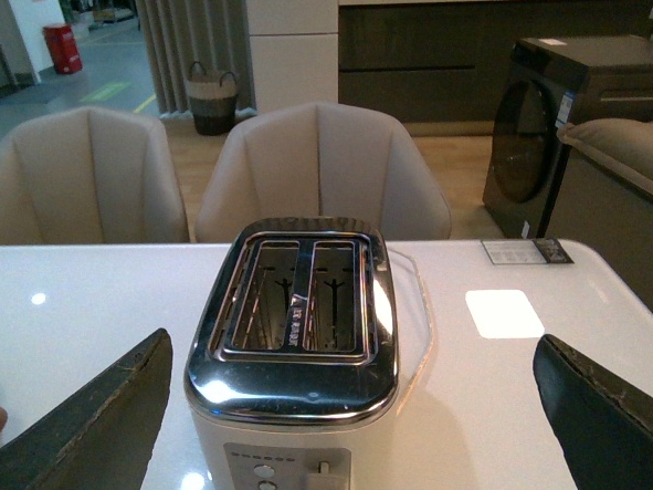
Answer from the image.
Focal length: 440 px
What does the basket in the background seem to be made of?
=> Woven fiber
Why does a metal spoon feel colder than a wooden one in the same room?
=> Metal conducts heat away from your hand faster than wood does.
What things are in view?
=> Toaster, table, chairs, basket, curtain, washing machine
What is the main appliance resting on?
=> It is resting on a smooth white table.
Are the camera and the spot at x=166, y=153 separated by more than 200 centimetres?
=> No.
